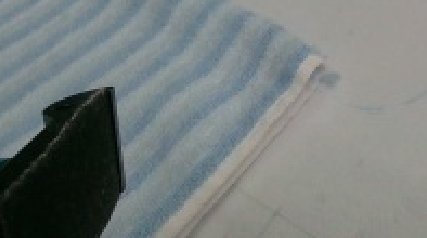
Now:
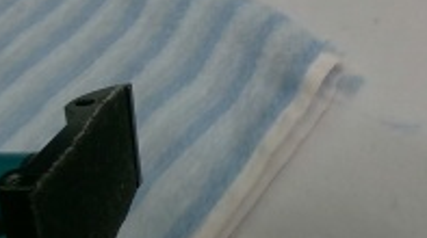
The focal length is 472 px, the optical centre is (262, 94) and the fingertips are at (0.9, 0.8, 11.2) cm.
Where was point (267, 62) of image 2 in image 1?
[268, 61]
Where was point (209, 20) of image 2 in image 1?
[222, 29]
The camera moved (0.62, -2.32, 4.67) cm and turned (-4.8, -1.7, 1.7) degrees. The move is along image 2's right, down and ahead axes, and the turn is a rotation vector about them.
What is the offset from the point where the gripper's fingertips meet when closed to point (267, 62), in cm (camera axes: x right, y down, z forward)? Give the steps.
Match in image 1: (268, 61)
Lens distortion: small
Corrected for the turn = (268, 61) rotated by (4.8, 1.7, -1.7) degrees = (281, 21)
Shift in y = 21 - 62 = -41 px
Pixels from centre = 21 - 94 = -73 px
Depth = (focal length * move down - pixels from centre * move ahead) / shift = (472 * (-2.32) - (-73) * 4.67) / (-41) = (-1095.04 - (-340.91)) / (-41) = -754.13 / (-41) = 18.4 cm
Right of the camera = (x - centre x) * depth / focal length = (267 - 262) * 18.4 / 472 = 0.2 cm
Down from the camera = (y - centre y) * depth / focal length = (62 - 94) * 18.4 / 472 = -1.2 cm
Offset = (right, down, depth) - fingertips = (0.2, -1.2, 18.4) - (0.9, 0.8, 11.2) = (-0.7, -2.0, 7.2) cm
Between the fingers? no
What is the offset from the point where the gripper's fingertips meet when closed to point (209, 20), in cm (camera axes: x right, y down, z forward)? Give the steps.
Match in image 1: (222, 29)
Lens distortion: small
Corrected for the turn = (222, 29) rotated by (4.8, 1.7, -1.7) degrees = (233, -11)
Shift in y = -11 - 20 = -31 px
Pixels from centre = -11 - 94 = -105 px
Depth = (focal length * move down - pixels from centre * move ahead) / shift = (472 * (-2.32) - (-105) * 4.67) / (-31) = (-1095.04 - (-490.35)) / (-31) = -604.69 / (-31) = 19.5 cm
Right of the camera = (x - centre x) * depth / focal length = (209 - 262) * 19.5 / 472 = -2.2 cm
Down from the camera = (y - centre y) * depth / focal length = (20 - 94) * 19.5 / 472 = -3.1 cm
Offset = (right, down, depth) - fingertips = (-2.2, -3.1, 19.5) - (0.9, 0.8, 11.2) = (-3.1, -3.9, 8.3) cm
Between the fingers? no
